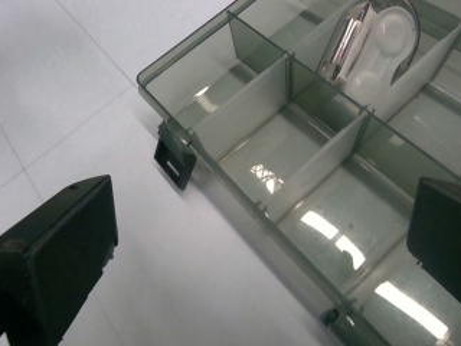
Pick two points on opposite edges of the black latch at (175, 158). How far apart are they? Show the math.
Actual size ≈ 2.9 cm
Opposite edges: (158, 131), (188, 177)
Apparent size = √((188 - 158)² + (177 - 131)²) = 55 px
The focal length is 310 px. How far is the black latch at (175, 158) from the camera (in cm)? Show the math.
Depth = focal length · actual size / apparent size = 310 · 2.9 / 55 = 16.3 cm
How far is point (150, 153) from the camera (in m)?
0.20
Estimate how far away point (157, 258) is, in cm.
16.8
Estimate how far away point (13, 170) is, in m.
0.21
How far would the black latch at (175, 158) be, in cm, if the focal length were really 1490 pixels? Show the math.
Depth = focal length · actual size / apparent size = 1490 · 2.9 / 55 = 78.6 cm
